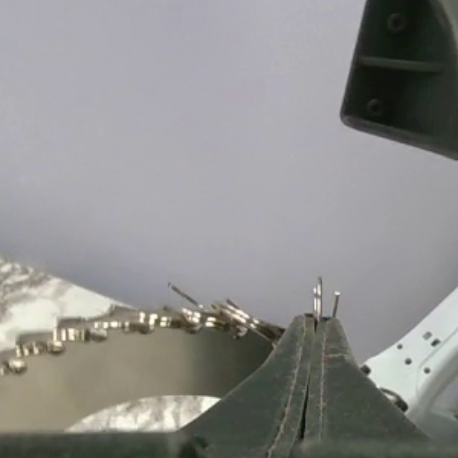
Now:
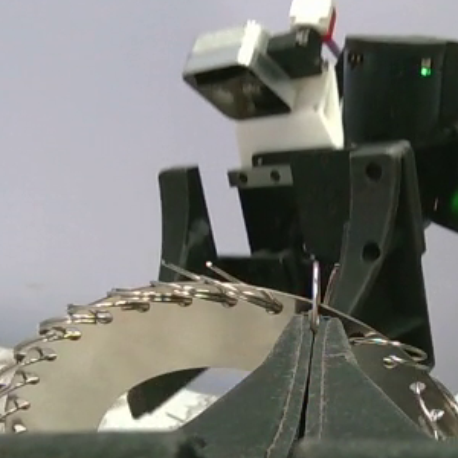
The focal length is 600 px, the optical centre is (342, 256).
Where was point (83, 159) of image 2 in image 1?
[22, 18]
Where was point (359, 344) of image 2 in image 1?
moved
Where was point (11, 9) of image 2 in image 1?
out of view
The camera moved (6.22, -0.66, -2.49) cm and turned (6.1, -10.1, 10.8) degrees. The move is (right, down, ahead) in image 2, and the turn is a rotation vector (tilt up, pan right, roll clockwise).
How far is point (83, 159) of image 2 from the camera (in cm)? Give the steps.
Same point in image 1: (22, 18)
Lens distortion: too large to triangulate
Depth: about 76.8 cm
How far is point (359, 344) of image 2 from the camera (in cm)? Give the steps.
Same point in image 1: it moved, so can't triangulate
Depth: about 14.9 cm
